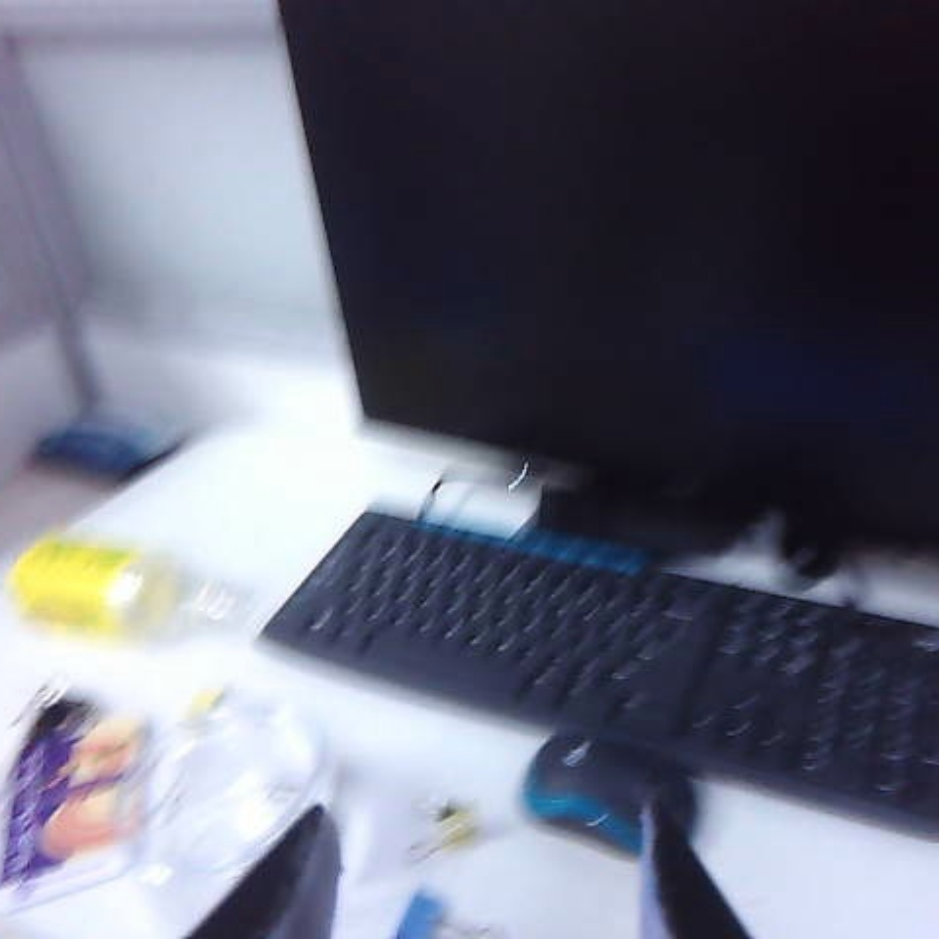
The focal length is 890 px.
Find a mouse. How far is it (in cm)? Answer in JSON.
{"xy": [587, 783], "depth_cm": 45.7}
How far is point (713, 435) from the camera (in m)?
0.552
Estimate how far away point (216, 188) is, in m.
0.794
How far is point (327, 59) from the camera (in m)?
0.541
